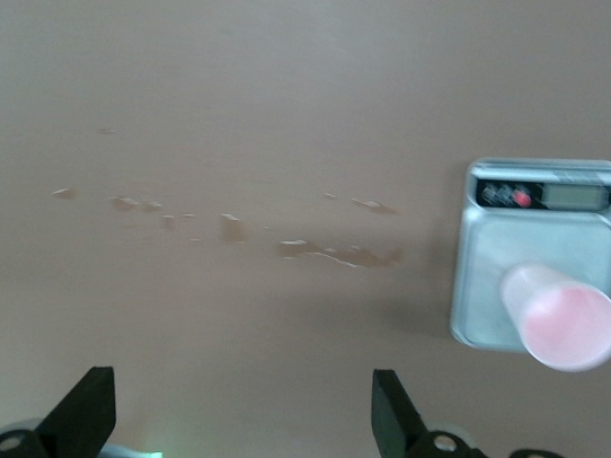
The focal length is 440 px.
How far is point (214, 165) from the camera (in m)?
0.49
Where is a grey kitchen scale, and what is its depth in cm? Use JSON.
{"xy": [551, 213], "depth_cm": 43.1}
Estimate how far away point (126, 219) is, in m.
0.52
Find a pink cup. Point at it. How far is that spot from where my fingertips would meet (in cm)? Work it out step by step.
Where the fingertips would meet: at (245, 378), depth ≈ 16.4 cm
Pink cup: at (568, 324), depth ≈ 35.0 cm
Forward = object depth - fingertip depth = 35.0 - 16.4 = 18.6 cm
Right of the fingertips ≈ 24.9 cm
Down from the fingertips ≈ 2.7 cm
Distance = √(forward² + right² + down²) = √(18.6² + 24.9² + 2.7²) = 31.2 cm
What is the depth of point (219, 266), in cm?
52.1
